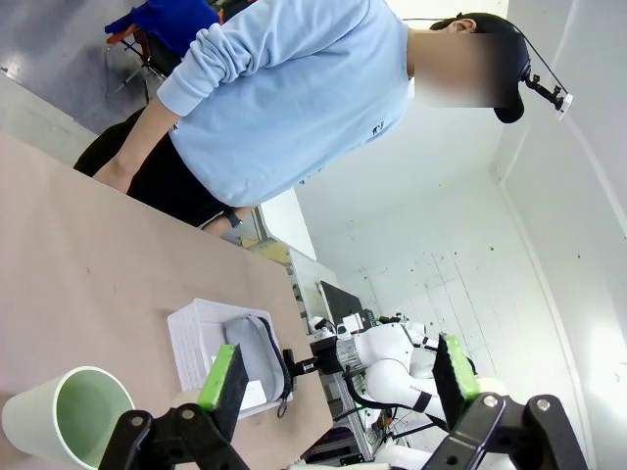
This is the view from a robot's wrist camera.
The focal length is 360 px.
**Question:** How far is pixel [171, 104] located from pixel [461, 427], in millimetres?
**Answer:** 656mm

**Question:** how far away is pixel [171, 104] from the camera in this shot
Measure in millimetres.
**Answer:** 582mm

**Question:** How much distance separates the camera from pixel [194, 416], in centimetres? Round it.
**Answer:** 10cm

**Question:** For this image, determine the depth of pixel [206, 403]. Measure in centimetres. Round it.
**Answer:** 11cm

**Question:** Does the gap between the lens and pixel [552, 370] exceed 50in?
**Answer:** yes

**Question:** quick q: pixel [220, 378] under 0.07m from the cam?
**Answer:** no

